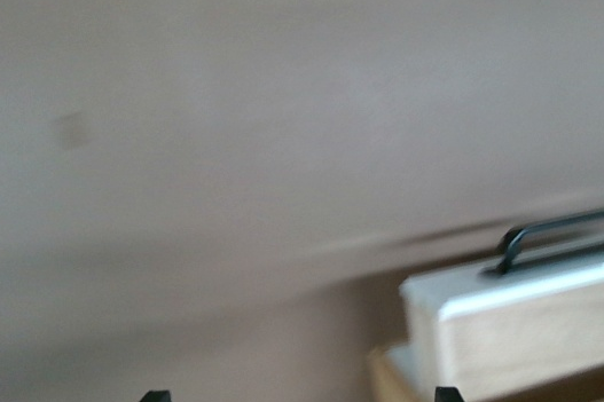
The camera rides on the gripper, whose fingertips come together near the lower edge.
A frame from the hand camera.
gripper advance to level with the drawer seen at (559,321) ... 23.5 centimetres.
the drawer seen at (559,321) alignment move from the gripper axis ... Right 21.6 centimetres, down 4.2 centimetres.
